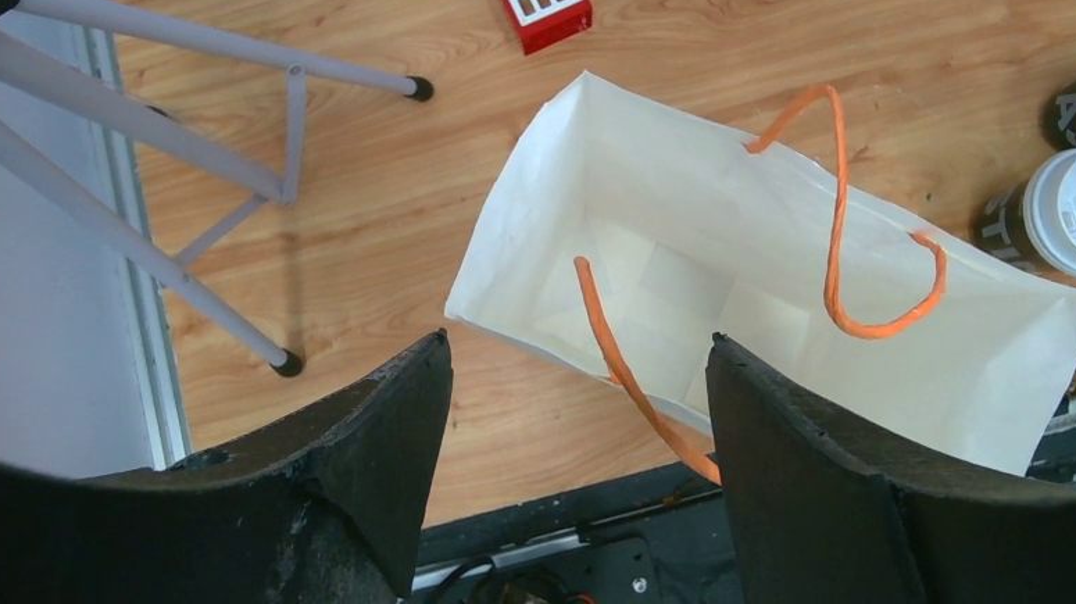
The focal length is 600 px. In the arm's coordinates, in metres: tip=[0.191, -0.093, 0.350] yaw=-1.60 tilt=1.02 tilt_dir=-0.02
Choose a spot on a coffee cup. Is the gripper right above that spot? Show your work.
Coffee cup: at (1073, 222)
Where the gripper would land: (586, 353)
Error right in the picture ≈ 0.320 m
Error up in the picture ≈ 0.087 m
Picture right, in the arm's axes = (cos(yaw), sin(yaw)) = (cos(-1.60), sin(-1.60)) = (-0.029, -1.000)
Picture up, in the arm's axes = (-sin(yaw), cos(yaw)) = (1.000, -0.029)
Move = error right × picture right + error up × picture up = 0.320 × (-0.029, -1.000) + 0.087 × (1.000, -0.029) = (0.078, -0.323) m
Goal = tip + move = (0.191, -0.093) + (0.078, -0.323) = (0.269, -0.416) m
Length of the move = √(0.078² + (-0.323)²) = 0.332 m
Lined up (within 0.02 m)? 0.332 ≥ 0.02, so no
